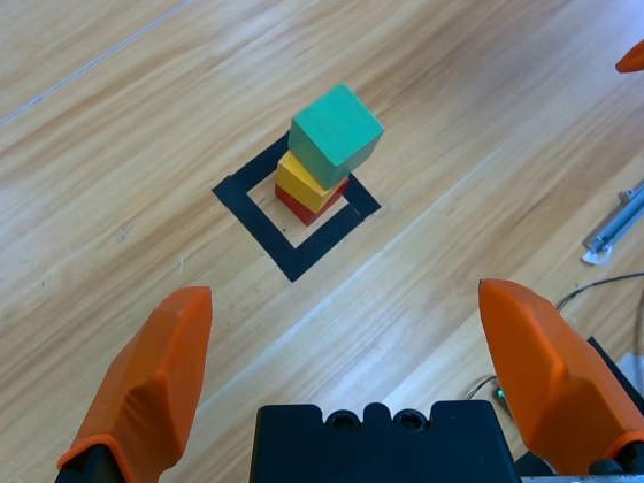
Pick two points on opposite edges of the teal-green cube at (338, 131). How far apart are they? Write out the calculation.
Physical size ≈ 5.2 cm
Opposite edges: (301, 162), (366, 108)
Size in pixels = √((366 − 301)² + (162 − 108)²) = 85 px
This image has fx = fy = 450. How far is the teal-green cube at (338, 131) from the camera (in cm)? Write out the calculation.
Distance from the camera = focal length × physical size / size in pixels = 450 × 5.2 / 85 = 27.5 cm
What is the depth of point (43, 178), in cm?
36.4
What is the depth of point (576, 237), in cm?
40.4
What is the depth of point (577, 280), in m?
0.396
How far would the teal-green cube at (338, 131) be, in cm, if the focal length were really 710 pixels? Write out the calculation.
Distance from the camera = focal length × physical size / size in pixels = 710 × 5.2 / 85 = 43.4 cm
